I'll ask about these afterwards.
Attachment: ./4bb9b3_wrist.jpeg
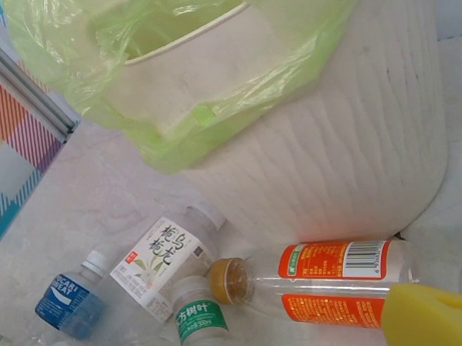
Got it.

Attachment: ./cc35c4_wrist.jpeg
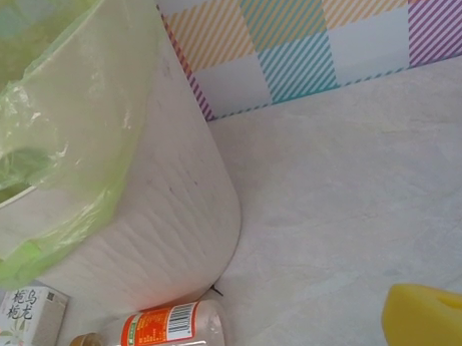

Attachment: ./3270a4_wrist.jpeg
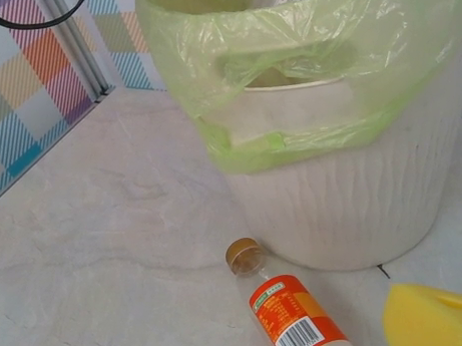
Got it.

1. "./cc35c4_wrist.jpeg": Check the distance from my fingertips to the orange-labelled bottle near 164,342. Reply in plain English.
269 mm.
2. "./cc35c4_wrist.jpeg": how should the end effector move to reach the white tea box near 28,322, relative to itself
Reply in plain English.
I'd say 164 mm to the left, 272 mm down and 232 mm forward.
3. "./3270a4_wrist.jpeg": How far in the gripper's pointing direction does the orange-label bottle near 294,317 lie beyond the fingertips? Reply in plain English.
168 mm ahead.
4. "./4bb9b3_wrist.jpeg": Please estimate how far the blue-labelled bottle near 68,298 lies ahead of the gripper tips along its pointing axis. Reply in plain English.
232 mm more.
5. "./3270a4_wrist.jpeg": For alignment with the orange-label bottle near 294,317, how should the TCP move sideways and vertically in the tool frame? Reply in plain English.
Adjust 94 mm to the right and 191 mm down.
